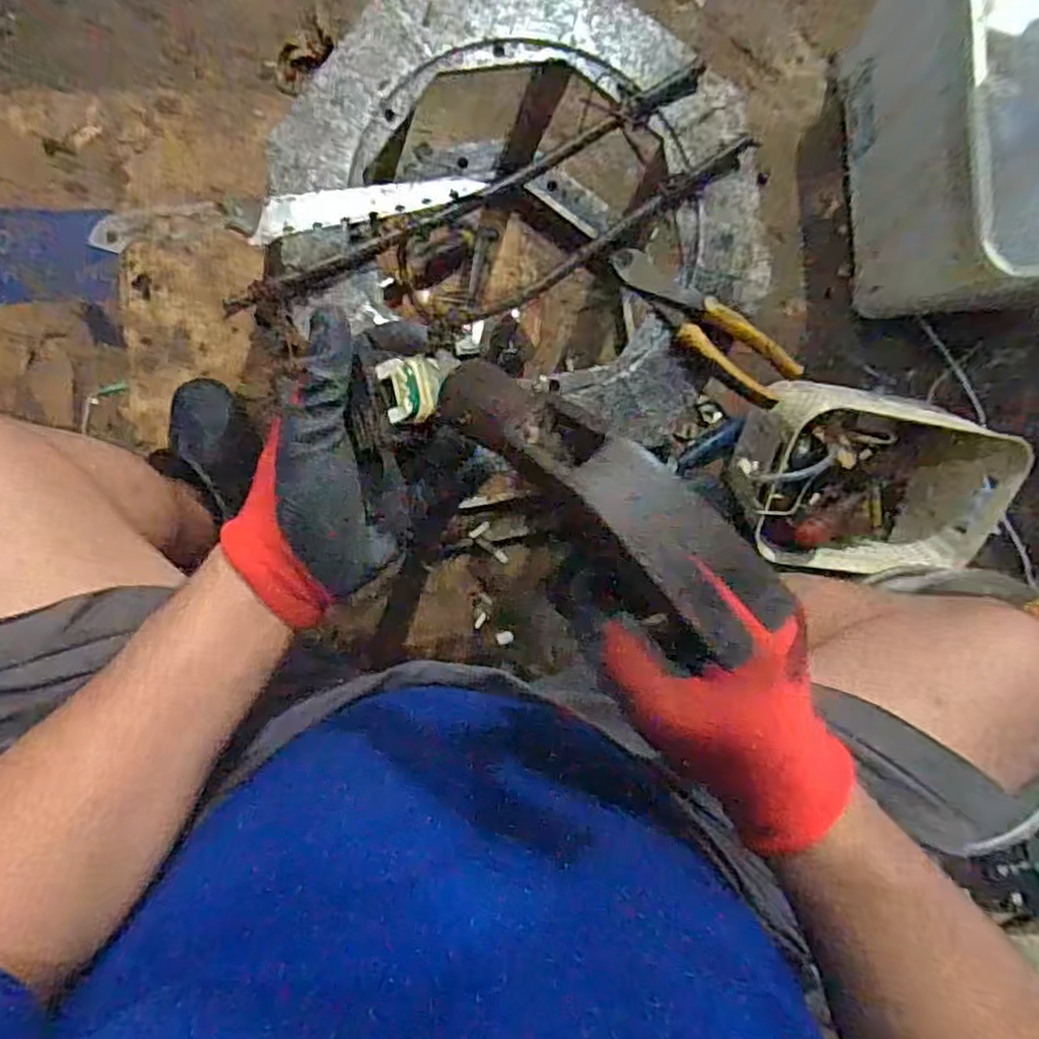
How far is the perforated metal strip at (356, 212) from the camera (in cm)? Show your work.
Endpoints: (252, 235), (489, 183)
Real size: about 19.1 cm
Size in pixels = sqrt((489 - 252)^2 + (235 - 183)^2) = 243 px
Focal length: about 690 px
Distance = focal length * real size / size in pixels = 690 * 19.1 / 243 = 54.2 cm
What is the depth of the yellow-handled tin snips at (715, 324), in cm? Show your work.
Endpoints: (612, 256), (776, 398)
Real size: about 17.4 cm
Size in pixels = sqrt((776 - 612)^2 + (398 - 256)^2) = 217 px
Distance = focal length * real size / size in pixels = 690 * 17.4 / 217 = 55.3 cm
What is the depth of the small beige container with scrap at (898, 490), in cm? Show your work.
Endpoints: (728, 460), (1006, 513)
Real size: about 34.6 cm
Size in pixels = sqrt((1006 - 728)^2 + (513 - 460)^2) = 283 px
Distance = focal length * real size / size in pixels = 690 * 34.6 / 283 = 84.4 cm
